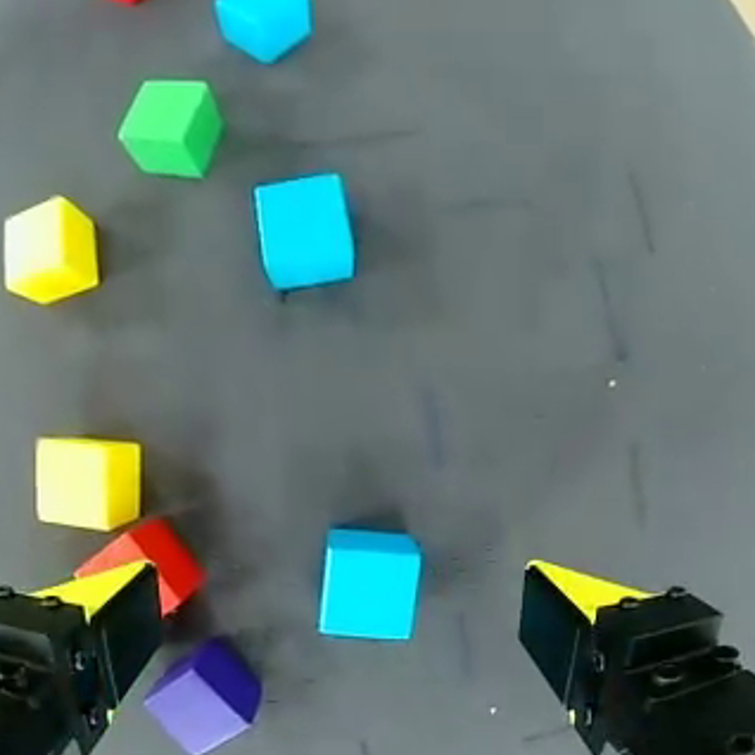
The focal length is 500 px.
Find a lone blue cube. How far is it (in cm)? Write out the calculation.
Location: (371, 585)
Edges: (324, 580), (419, 589)
Span in the image = sqrt((419 - 324)^2 + (589 - 580)^2) = 95 px
Real span: about 3.0 cm
Depth = focal length * real span / span in the image = 500 * 3.0 / 95 = 15.8 cm
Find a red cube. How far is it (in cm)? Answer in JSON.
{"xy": [169, 559], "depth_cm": 16.2}
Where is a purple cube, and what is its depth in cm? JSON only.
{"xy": [205, 696], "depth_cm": 14.4}
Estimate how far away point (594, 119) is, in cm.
19.4
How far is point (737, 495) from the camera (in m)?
0.182
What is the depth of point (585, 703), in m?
0.071
